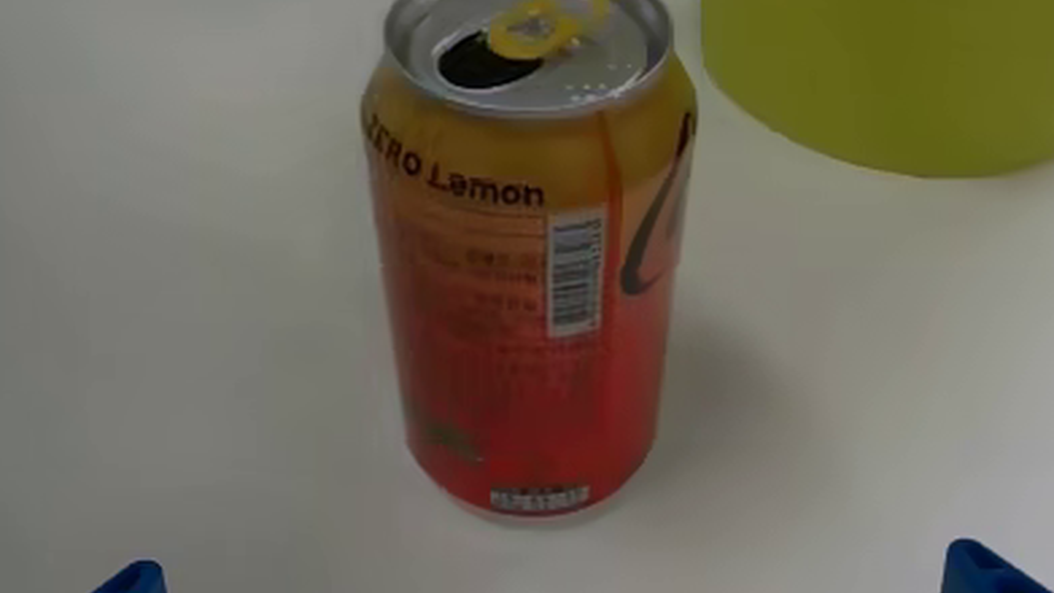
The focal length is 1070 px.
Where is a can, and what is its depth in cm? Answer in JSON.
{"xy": [527, 238], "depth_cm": 19.5}
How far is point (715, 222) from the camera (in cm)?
35.1
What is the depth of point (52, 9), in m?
0.432
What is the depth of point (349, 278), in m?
0.328
